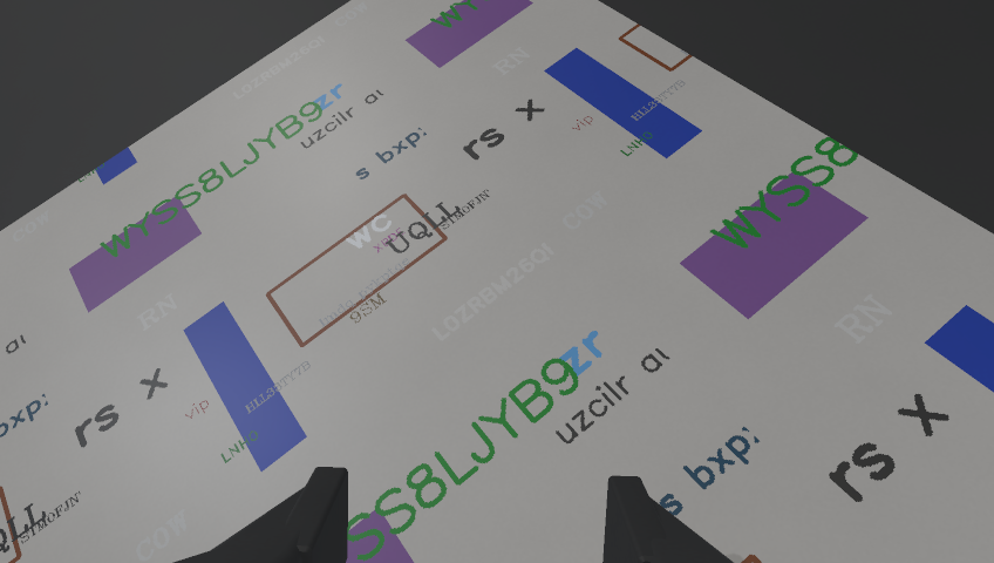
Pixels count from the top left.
forward fingertip travel left to the sheet of paper seen at column 495, row 312 (cm) = 5
the sheet of paper seen at column 495, row 312 vert. offset from the gripper's centerline, wrist cam (cm) = up: 2
left-right and up-down from the gripper's centerline to the spot at pixel column 966, row 239 (cm) = right: 9 and up: 4
distance, fingertips to the spot at pixel column 222, row 387 (cm) = 8
the spot at pixel column 75, row 176 left/right from fingers (cm) = left: 12
the spot at pixel column 966, row 239 forward offset from fingertips along the approach axis (cm) = 3
fingertip plane to the spot at pixel column 75, row 176 (cm) = 11
